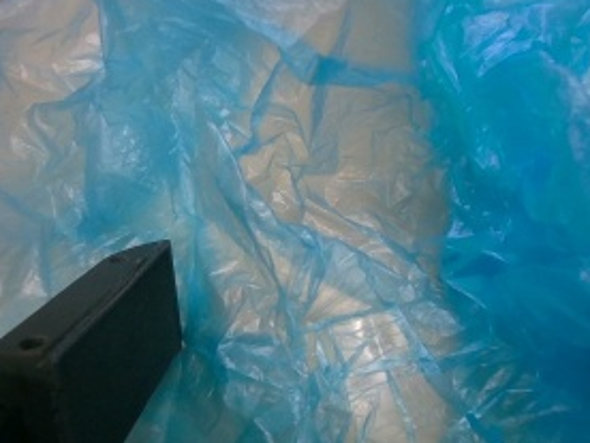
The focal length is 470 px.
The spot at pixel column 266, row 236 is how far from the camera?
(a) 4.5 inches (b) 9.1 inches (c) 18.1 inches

a

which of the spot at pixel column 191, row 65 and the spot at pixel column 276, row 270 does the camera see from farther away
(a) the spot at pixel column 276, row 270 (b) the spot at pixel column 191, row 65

b

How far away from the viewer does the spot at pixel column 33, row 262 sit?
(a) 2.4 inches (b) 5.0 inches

b

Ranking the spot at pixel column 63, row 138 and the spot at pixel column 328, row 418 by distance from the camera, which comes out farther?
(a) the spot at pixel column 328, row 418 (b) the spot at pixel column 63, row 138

b

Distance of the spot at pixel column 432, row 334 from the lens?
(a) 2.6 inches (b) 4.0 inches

b

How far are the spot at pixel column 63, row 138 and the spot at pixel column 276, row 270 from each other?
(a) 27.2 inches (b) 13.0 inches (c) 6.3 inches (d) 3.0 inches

d

